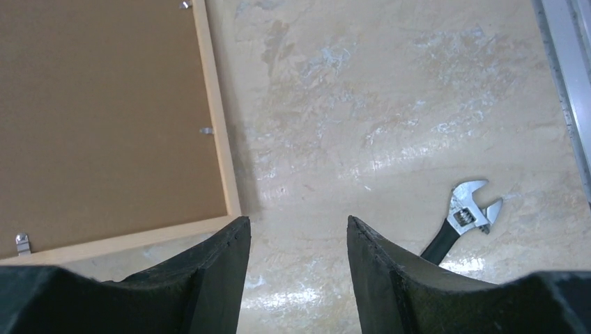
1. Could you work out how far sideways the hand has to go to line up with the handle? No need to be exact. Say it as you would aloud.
sixteen centimetres to the right
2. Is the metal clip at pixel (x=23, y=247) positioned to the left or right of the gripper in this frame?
left
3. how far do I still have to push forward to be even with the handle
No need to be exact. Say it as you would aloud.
nine centimetres
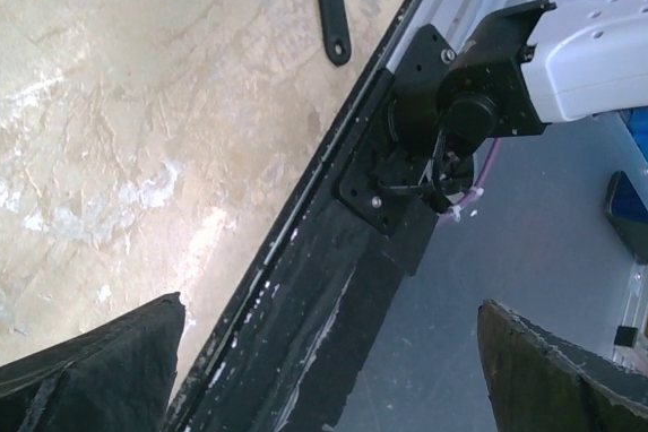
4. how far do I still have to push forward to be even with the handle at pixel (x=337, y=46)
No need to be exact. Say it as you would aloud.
twenty-nine centimetres
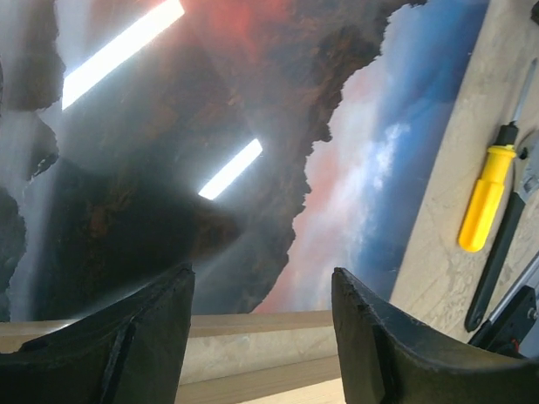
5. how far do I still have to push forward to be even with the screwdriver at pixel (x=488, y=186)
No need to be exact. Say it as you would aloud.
twelve centimetres
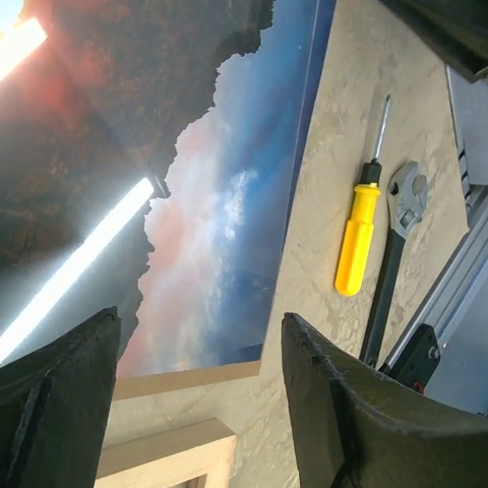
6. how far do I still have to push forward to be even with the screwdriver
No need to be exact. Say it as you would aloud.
fourteen centimetres
